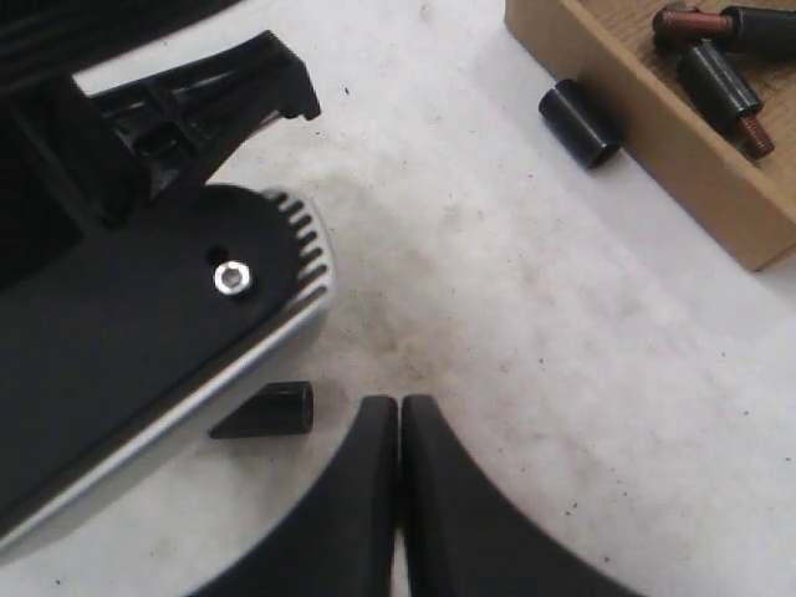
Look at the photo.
End to end, the loose sleeve spans about 3.7cm.
